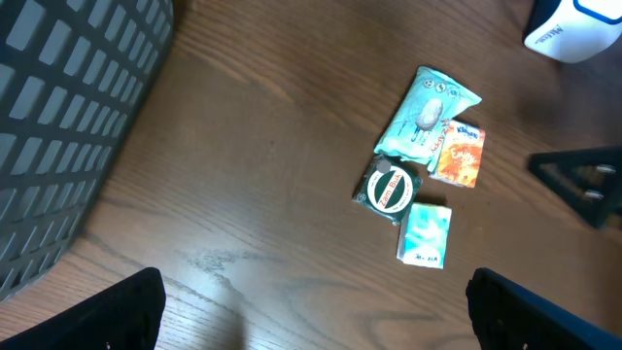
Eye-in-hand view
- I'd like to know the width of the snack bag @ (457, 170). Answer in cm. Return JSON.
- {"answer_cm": 5.1}
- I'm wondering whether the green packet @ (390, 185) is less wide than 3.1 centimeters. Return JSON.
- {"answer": false}
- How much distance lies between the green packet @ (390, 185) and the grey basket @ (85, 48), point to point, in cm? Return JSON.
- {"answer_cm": 31.3}
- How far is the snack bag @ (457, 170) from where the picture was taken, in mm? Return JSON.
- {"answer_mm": 381}
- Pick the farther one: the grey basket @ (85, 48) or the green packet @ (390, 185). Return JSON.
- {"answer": "green packet"}
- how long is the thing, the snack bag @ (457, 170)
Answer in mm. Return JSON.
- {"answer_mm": 75}
